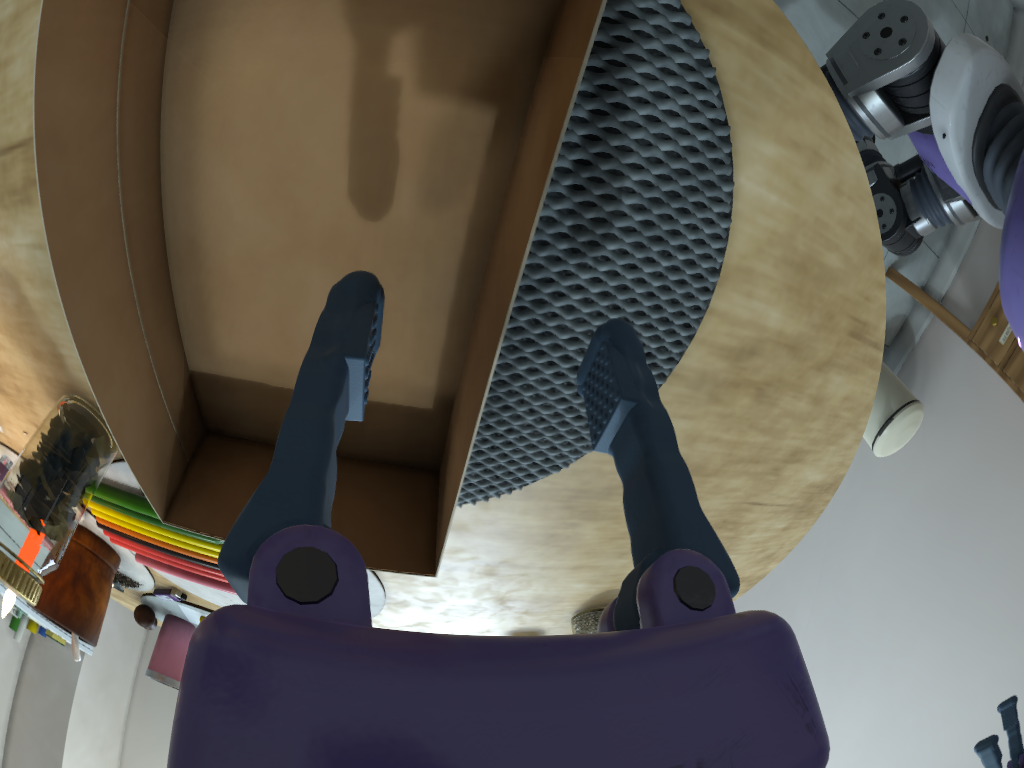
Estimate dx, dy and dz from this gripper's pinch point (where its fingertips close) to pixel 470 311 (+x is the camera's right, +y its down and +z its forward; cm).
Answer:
(-1.0, -1.5, 4.1)

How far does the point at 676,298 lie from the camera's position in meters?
0.182

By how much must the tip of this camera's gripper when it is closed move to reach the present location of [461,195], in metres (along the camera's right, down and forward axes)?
(-0.011, -0.054, 0.009)

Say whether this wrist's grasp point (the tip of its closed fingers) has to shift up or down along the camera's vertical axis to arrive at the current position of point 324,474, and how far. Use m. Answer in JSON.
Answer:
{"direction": "down", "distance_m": 0.033}

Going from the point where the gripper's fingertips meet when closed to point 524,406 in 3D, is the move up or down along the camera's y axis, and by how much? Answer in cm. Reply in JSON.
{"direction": "down", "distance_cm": 2.8}

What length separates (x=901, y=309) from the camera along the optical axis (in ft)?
3.575

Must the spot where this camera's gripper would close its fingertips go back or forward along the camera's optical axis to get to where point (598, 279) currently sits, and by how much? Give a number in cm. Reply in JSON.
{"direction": "forward", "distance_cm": 3.9}

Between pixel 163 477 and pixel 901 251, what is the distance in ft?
3.732

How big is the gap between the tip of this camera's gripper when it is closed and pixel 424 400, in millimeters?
83

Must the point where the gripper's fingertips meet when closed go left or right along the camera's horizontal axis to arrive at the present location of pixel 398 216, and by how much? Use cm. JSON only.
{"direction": "left", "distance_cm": 3.5}

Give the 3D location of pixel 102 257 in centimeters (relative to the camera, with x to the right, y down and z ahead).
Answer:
(-15.0, -4.6, 9.5)

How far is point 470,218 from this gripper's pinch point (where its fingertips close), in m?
0.050

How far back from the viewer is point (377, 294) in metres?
0.114

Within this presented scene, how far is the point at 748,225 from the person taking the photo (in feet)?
0.531

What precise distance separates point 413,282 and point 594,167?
85 millimetres

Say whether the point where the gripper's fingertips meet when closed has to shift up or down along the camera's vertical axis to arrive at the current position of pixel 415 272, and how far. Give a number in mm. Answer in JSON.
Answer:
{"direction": "up", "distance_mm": 29}

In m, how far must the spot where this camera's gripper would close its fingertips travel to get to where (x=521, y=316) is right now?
0.049

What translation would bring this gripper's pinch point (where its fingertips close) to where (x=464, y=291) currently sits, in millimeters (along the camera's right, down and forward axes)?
(-12, -22, 35)

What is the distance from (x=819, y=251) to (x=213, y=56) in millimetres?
288

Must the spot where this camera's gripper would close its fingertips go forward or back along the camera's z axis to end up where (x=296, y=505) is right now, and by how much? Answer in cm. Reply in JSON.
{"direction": "back", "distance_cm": 7.4}
